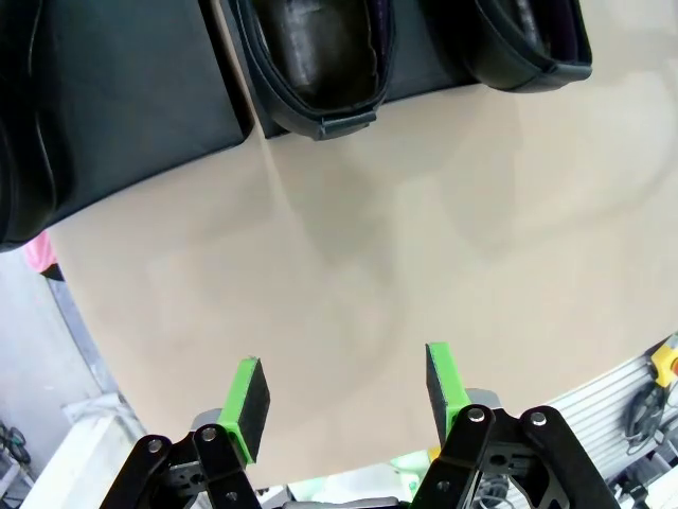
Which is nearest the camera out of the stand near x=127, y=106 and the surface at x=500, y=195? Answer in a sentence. In this photo, of the stand near x=127, y=106 and the surface at x=500, y=195, the one closer to the camera is the stand near x=127, y=106.
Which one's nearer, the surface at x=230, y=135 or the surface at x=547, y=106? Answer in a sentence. Measured from the camera, the closer of the surface at x=230, y=135 and the surface at x=547, y=106 is the surface at x=230, y=135.
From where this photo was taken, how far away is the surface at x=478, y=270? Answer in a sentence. Seen from the camera, the surface at x=478, y=270 lies at a depth of 13.8 inches.
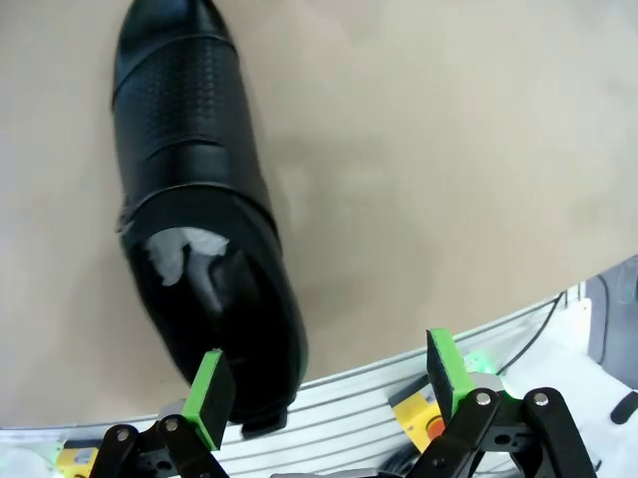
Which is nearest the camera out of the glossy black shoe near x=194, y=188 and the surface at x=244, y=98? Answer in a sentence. In this photo, of the glossy black shoe near x=194, y=188 and the surface at x=244, y=98, the one closer to the camera is the glossy black shoe near x=194, y=188.
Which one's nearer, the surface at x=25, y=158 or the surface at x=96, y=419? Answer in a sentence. Measured from the camera, the closer of the surface at x=25, y=158 and the surface at x=96, y=419 is the surface at x=25, y=158.
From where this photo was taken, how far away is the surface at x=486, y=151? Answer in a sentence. Seen from the camera, the surface at x=486, y=151 lies at a depth of 9.7 inches.
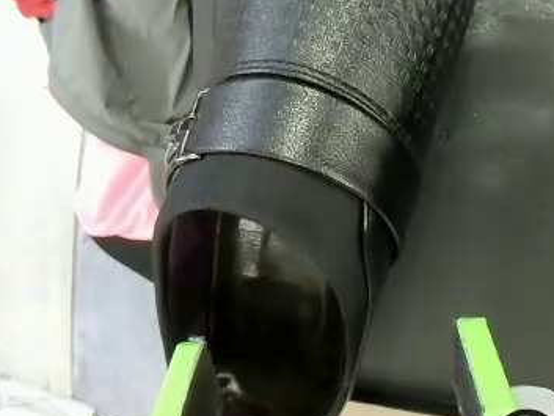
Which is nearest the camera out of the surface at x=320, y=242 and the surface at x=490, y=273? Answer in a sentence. In this photo, of the surface at x=320, y=242 and the surface at x=490, y=273, the one closer to the camera is the surface at x=320, y=242.
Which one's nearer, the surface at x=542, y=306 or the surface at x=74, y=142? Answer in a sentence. Measured from the camera, the closer of the surface at x=542, y=306 and the surface at x=74, y=142 is the surface at x=542, y=306.
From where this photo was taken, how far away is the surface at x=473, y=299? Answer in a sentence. Seen from the camera, the surface at x=473, y=299 lies at a depth of 9.1 inches.
